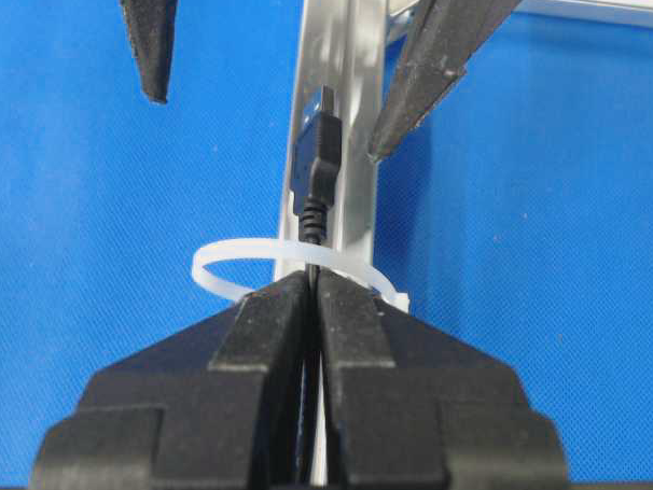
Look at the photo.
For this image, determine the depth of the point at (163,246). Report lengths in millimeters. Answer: about 242 mm
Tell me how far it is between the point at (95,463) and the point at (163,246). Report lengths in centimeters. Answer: about 17 cm
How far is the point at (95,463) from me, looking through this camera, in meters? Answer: about 0.08 m
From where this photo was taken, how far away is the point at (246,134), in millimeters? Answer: about 261 mm
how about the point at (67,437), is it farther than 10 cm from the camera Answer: nope
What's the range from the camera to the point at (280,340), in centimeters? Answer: about 11 cm
